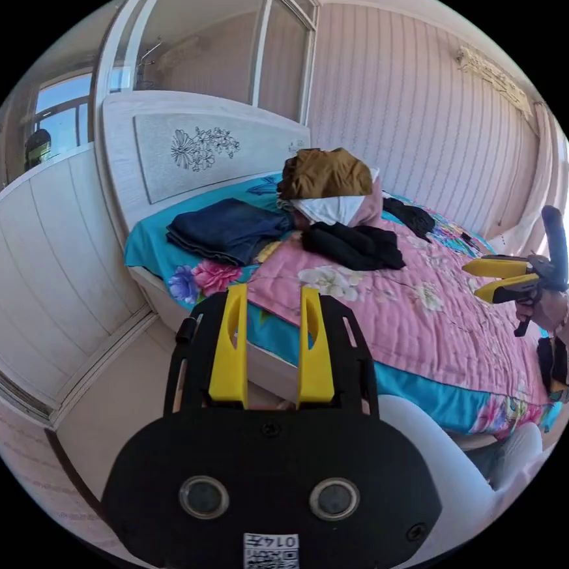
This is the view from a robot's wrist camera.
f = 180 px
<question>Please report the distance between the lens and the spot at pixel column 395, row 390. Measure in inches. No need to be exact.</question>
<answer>10 inches</answer>
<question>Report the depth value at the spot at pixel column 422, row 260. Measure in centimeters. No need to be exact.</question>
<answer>54 centimeters</answer>
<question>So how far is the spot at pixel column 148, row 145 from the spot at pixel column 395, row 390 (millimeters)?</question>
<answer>914 millimeters</answer>
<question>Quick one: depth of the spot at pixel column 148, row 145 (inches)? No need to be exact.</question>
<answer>15 inches</answer>
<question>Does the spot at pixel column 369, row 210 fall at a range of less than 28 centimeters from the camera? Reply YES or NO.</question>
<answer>NO</answer>
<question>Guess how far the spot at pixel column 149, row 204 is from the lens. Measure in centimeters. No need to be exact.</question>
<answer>50 centimeters</answer>
